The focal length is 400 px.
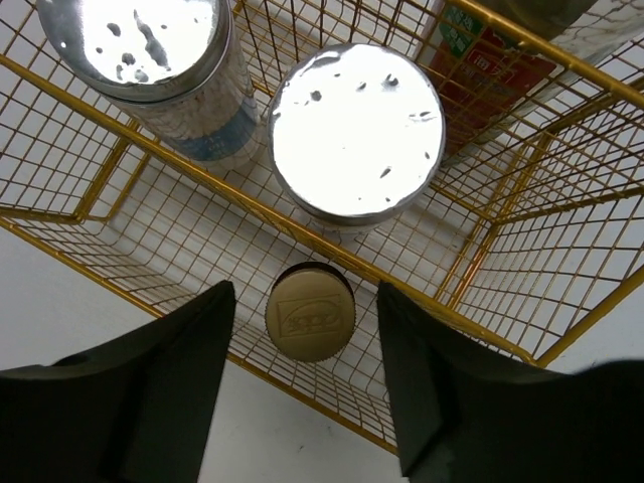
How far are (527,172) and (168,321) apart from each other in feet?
0.890

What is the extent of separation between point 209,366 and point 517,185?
0.853 ft

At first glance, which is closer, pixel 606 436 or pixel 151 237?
pixel 606 436

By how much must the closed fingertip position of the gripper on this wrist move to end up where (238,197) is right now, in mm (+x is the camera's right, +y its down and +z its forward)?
(-26, -36, 4)

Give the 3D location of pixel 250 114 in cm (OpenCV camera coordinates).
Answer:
(-3.8, -7.0, 20.7)

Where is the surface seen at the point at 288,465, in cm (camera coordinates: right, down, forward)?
(-2.7, 17.0, 30.5)

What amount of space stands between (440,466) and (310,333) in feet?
0.178

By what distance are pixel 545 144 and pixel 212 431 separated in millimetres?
328

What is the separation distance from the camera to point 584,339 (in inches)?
12.01

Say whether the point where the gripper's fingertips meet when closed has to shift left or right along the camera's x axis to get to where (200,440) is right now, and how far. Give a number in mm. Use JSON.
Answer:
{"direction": "left", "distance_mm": 27}

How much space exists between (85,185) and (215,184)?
215 millimetres

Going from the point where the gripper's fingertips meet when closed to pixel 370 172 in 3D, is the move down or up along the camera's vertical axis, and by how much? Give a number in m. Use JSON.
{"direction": "up", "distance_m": 0.040}

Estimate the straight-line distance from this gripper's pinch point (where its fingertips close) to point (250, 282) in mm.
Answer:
165

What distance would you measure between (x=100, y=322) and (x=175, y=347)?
0.264 metres

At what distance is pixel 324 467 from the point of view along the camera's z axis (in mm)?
305

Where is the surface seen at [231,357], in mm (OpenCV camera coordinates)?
(-43, 52, 185)

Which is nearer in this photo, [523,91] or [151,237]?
[523,91]

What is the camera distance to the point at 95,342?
0.308 metres

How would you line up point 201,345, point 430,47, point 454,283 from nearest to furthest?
point 201,345 → point 430,47 → point 454,283

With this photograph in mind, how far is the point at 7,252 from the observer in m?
0.309

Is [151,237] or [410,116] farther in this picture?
[151,237]

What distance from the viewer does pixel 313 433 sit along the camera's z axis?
30.5 cm

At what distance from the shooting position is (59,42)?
0.124 metres

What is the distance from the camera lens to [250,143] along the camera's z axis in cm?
24.2

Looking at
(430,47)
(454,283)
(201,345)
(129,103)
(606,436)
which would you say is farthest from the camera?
(454,283)

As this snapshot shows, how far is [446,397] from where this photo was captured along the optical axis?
0.068 meters

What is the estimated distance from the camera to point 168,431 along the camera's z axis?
8.5 cm
